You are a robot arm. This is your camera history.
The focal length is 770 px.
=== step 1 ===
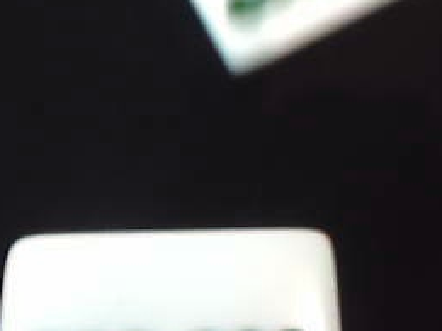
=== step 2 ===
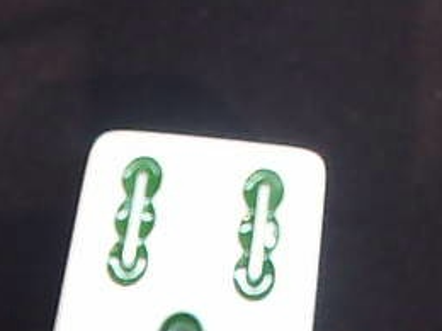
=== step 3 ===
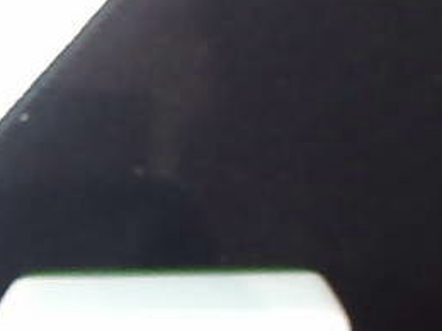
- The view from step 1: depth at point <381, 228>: 0.147 meters
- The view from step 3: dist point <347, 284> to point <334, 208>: 0.011 meters
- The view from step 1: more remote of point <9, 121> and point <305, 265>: point <9, 121>
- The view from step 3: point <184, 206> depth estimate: 0.120 meters
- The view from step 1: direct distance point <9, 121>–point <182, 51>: 0.035 meters
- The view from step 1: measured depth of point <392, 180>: 0.146 meters
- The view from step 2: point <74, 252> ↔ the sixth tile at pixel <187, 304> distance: 0.016 meters
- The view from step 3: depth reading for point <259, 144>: 0.116 meters
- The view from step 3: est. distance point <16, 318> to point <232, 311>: 0.026 meters
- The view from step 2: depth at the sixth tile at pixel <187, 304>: 0.102 meters
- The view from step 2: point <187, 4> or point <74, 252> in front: point <74, 252>
